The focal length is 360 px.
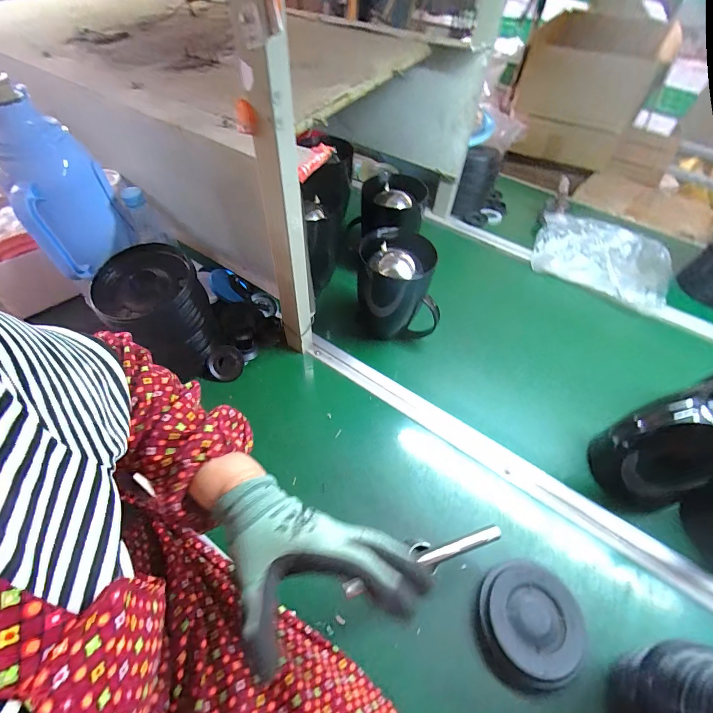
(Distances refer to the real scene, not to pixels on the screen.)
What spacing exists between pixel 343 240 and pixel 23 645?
0.733 m

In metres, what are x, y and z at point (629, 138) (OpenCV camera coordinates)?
(1.018, -0.813, 1.356)

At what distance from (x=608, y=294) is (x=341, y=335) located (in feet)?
1.975

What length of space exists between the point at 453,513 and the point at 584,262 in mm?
679

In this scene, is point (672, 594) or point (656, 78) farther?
point (656, 78)

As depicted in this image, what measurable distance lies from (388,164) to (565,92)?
34.04 inches

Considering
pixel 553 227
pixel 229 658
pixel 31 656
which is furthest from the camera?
pixel 553 227

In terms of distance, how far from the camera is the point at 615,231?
2.900ft

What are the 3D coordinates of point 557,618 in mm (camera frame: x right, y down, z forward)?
(242, 314, 436)

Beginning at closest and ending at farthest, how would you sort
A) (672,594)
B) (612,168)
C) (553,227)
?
(672,594)
(553,227)
(612,168)

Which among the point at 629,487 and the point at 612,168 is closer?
the point at 629,487

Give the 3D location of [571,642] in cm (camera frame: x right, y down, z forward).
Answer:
(24.9, 33.2, 42.1)

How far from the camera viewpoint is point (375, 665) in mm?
425

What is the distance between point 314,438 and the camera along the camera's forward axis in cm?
59.7

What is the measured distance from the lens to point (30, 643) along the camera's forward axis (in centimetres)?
16.8

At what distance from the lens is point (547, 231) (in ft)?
2.847

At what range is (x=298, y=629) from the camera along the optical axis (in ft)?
1.301

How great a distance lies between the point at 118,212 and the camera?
1.977ft

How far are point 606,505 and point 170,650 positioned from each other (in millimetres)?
600

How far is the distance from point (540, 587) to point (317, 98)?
776 millimetres

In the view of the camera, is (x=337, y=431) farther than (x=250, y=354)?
No

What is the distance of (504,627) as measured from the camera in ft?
1.418

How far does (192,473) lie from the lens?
0.320 metres
